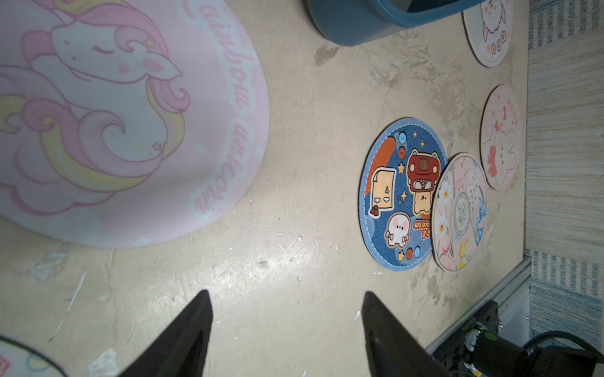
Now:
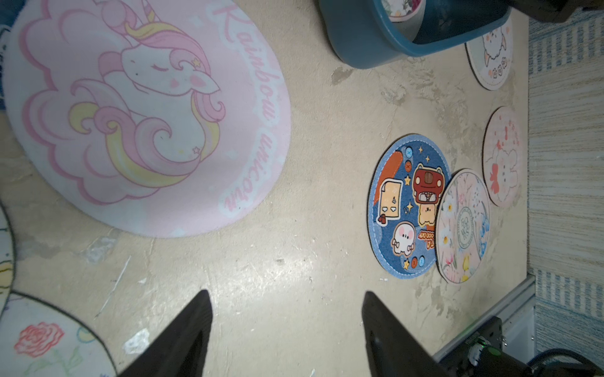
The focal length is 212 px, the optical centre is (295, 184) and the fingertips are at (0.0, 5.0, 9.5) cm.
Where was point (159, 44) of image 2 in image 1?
[100, 21]
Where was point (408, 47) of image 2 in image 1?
[400, 17]
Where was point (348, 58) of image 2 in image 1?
[332, 34]
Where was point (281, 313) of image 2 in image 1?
[267, 317]
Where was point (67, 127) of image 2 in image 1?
out of view
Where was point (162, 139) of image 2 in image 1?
[113, 136]
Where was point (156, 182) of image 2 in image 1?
[110, 186]
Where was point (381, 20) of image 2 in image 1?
out of view
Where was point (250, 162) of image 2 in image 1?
[224, 157]
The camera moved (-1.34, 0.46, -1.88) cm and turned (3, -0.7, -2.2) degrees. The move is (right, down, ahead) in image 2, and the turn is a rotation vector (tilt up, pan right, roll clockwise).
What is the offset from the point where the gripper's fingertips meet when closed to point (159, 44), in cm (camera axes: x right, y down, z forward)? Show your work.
In image 1: (100, 21)
Lens distortion: small
Corrected for the turn = (100, 21) rotated by (-3, 0.7, 2.2) degrees = (118, 33)
Shift in x = 118 - 159 = -41 px
Pixels from centre = 118 - 295 = -177 px
Depth = (focal length · move right - pixels from centre · move ahead) / shift = (212 · (-1.34) - (-177) · (-1.88)) / (-41) = (-284.08 - 332.76) / (-41) = -616.84 / (-41) = 15.0 cm
Right of the camera ≈ -9.7 cm
Down from the camera ≈ -9.3 cm
From the fingertips = (right, down, depth) - fingertips = (-9.7, -9.3, 15.0) - (0.0, 5.0, 9.5) = (-9.7, -14.3, 5.5) cm
If I closed now, would that point be between the fingertips? no
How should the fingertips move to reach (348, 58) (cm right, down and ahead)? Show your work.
In image 1: (332, 34)
Lens distortion: small
Corrected for the turn = (332, 34) rotated by (-3, 0.7, 2.2) degrees = (339, 51)
Shift in x = 339 - 348 = -9 px, too small to triangulate
Depth by eye ≈ 20.1 cm
Right of the camera ≈ 5.1 cm
Down from the camera ≈ -11.2 cm
From the fingertips = (right, down, depth) - fingertips = (5.1, -11.2, 20.1) - (0.0, 5.0, 9.5) = (5.1, -16.2, 10.6) cm
If I closed now, would that point be between the fingertips? no
